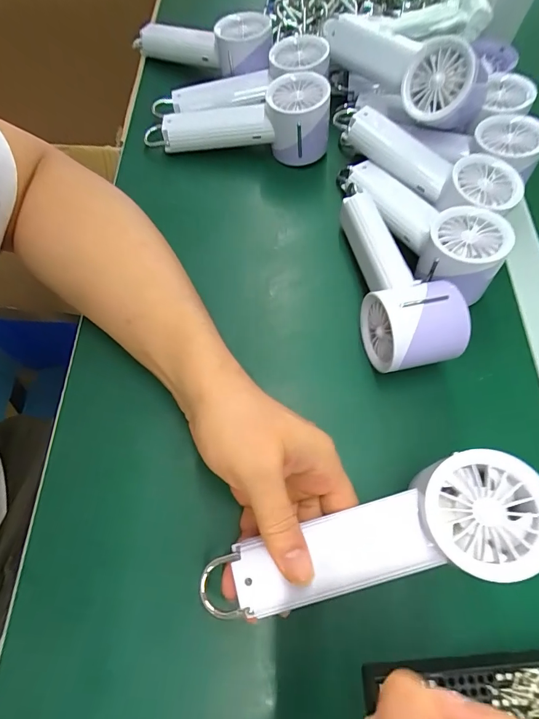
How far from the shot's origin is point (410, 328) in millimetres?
277

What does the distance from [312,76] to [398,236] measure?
176mm

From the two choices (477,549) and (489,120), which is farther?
(489,120)

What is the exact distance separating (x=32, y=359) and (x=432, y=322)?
1126mm

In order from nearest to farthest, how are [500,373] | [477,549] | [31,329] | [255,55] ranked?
[477,549] → [500,373] → [255,55] → [31,329]

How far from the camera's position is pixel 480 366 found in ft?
1.078

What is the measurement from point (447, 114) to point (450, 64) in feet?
0.121

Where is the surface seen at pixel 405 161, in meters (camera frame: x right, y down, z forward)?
(0.142, -0.207, 0.405)

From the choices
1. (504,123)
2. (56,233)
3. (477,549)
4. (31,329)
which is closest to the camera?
(477,549)

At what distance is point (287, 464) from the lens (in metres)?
0.223

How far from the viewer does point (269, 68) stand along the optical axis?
39.9 cm

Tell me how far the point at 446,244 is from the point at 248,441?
22.8 cm

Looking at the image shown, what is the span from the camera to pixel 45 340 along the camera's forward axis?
1.065 m

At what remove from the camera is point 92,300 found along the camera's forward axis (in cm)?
28.9

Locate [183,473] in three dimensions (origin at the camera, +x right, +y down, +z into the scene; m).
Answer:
(-0.065, 0.086, 0.292)

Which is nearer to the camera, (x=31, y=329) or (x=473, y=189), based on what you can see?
(x=473, y=189)

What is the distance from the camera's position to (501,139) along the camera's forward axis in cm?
35.9

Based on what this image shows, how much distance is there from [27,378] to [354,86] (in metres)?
1.099

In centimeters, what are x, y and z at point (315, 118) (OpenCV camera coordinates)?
(4.3, -22.5, 36.2)

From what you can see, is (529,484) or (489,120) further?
(489,120)

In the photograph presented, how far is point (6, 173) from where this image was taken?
27.4 centimetres

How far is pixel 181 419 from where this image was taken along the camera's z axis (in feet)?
0.993

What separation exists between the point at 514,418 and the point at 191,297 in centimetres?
28.1
